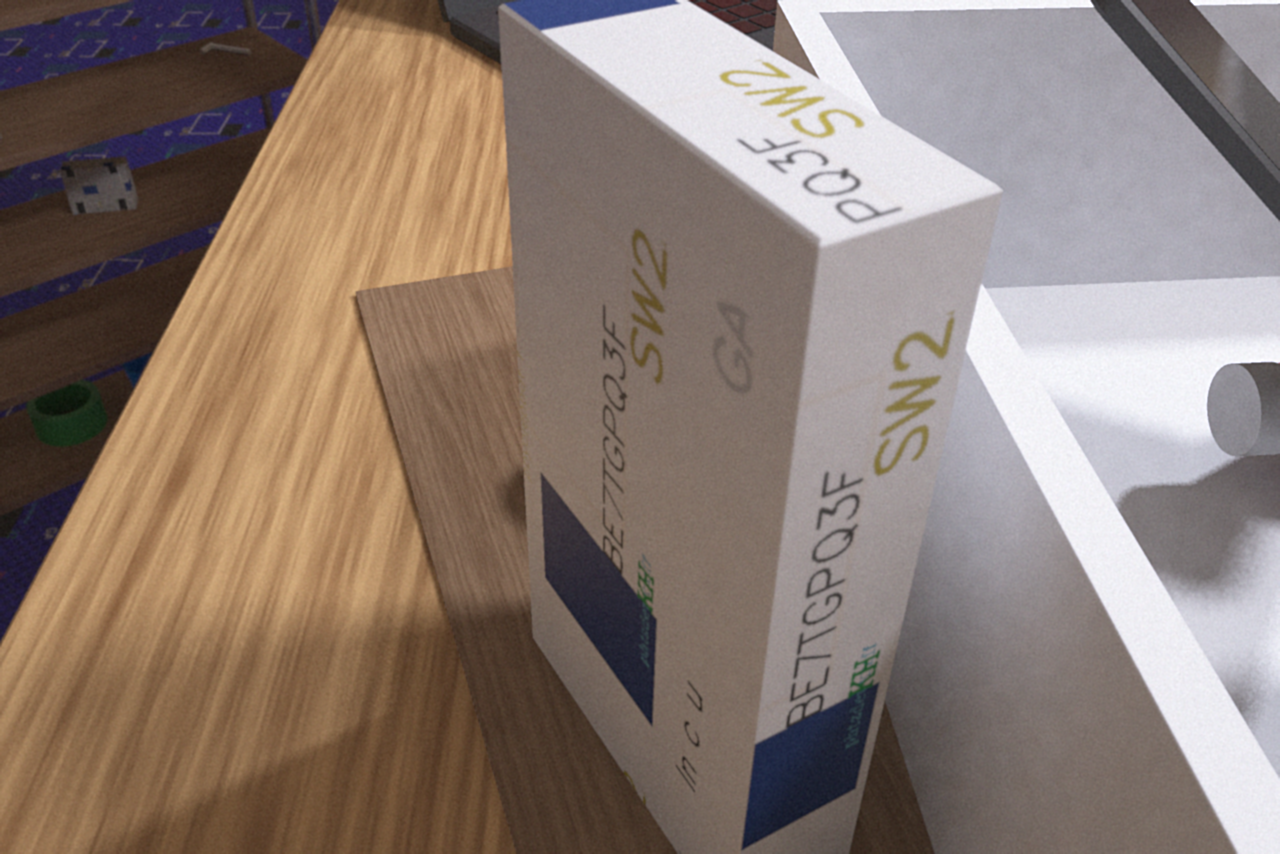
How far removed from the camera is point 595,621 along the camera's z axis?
298 millimetres

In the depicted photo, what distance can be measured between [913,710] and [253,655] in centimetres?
18.6

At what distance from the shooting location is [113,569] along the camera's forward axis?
1.225 feet

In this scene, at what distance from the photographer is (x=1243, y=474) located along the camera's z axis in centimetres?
41.1

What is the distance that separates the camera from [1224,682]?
34.1 centimetres

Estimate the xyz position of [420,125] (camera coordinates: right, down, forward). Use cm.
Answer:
(-11.3, -15.5, 62.0)

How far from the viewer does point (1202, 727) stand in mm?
185

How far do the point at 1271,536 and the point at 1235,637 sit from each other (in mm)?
51

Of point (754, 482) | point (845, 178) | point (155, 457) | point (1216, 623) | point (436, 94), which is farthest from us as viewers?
point (436, 94)

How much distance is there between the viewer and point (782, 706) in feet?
0.770

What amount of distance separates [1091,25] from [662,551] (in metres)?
0.295

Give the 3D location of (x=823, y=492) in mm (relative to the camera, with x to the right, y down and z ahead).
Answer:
(31, 11, 201)

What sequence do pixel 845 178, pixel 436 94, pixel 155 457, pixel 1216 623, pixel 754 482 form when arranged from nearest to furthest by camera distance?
pixel 845 178 → pixel 754 482 → pixel 1216 623 → pixel 155 457 → pixel 436 94

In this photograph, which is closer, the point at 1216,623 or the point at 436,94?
the point at 1216,623

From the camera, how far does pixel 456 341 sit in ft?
1.535

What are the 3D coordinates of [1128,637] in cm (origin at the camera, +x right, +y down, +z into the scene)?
(8.1, 3.5, 19.9)

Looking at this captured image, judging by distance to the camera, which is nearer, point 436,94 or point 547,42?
point 547,42

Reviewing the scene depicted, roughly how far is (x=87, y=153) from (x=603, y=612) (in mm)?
2537

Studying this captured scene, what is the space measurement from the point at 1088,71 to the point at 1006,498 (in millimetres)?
262

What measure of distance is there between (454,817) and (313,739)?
0.047 meters

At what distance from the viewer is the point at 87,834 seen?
303mm

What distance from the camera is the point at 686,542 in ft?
0.774

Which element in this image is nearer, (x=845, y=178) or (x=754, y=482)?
(x=845, y=178)
